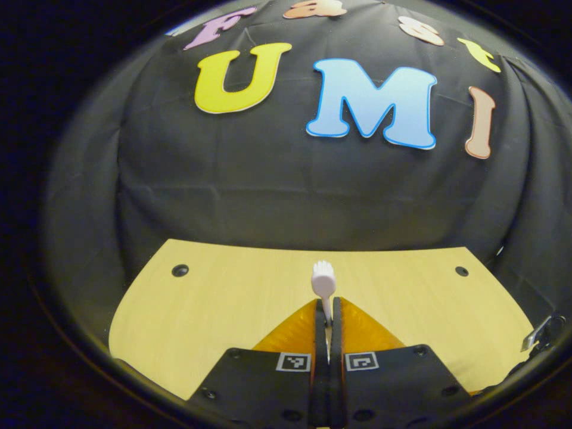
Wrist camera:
* **camera-to-pixel (432, 202) distance (mm):** 488
* **pixel (271, 99) range from camera (mm):** 437
* **depth reading for pixel (316, 297) (mm):** 413
* **straight-line distance pixel (247, 328) to pixel (271, 99) (mm):** 633
* **pixel (247, 328) vs pixel (298, 305) nearer:** pixel (247, 328)
* **pixel (316, 297) distance from pixel (432, 202) (mm):** 497
* **viewer distance to pixel (318, 348) (mm):** 69
